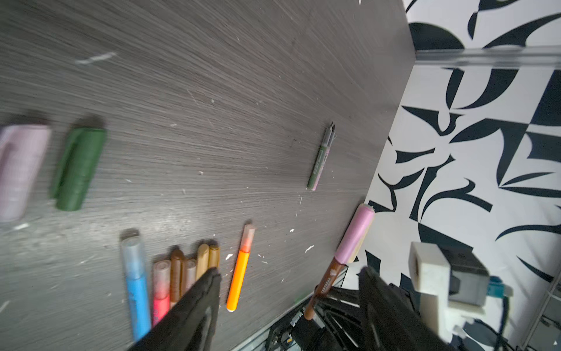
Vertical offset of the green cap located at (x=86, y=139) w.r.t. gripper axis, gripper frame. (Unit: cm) up 4.4 centimeters
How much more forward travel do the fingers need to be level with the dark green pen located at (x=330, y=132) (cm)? 28.7 centimeters
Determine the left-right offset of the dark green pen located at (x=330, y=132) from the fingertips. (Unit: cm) right 8.3 centimeters
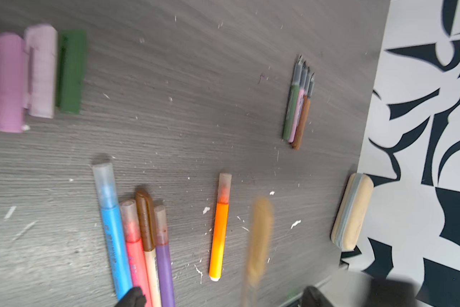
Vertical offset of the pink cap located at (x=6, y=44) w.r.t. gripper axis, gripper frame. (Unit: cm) up 8.4 centimeters
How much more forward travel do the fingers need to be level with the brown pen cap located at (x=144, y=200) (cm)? 13.0 centimeters
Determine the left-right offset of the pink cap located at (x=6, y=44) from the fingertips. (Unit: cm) left 13.4 centimeters
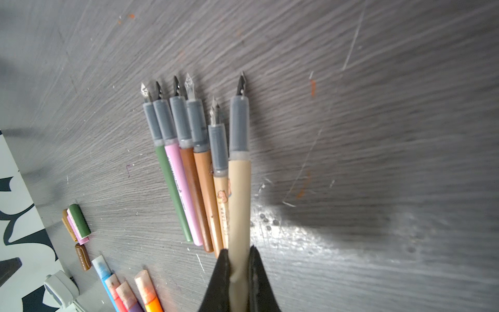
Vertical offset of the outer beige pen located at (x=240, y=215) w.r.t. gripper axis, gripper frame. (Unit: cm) up 2.7 centimeters
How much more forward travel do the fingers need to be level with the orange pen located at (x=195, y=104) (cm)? 5.0 centimeters
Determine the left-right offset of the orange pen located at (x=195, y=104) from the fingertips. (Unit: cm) left 2.6 centimeters
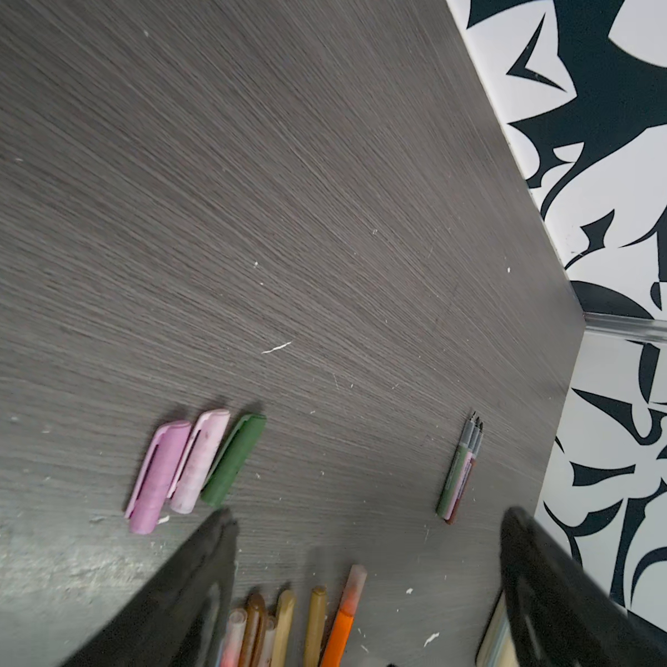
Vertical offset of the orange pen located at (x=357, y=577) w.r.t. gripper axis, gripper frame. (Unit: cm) down 26.6 centimeters
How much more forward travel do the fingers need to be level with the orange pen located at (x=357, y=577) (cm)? 14.6 centimeters
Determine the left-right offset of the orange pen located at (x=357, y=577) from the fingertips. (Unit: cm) left 0.5 centimeters
